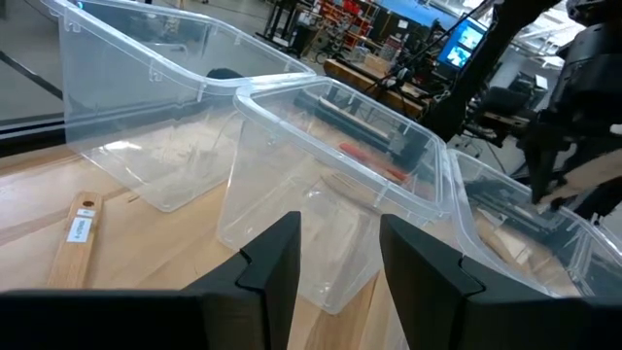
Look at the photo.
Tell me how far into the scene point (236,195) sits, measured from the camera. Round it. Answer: 27 centimeters
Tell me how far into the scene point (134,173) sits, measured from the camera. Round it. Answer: 32 centimeters
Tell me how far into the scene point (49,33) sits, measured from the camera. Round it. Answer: 245 centimeters
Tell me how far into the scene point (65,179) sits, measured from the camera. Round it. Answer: 31 centimeters
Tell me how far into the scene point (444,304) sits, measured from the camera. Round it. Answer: 7 centimeters
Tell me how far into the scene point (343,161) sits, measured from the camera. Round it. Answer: 20 centimeters
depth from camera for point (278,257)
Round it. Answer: 7 centimeters
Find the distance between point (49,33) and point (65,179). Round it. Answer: 304 centimeters
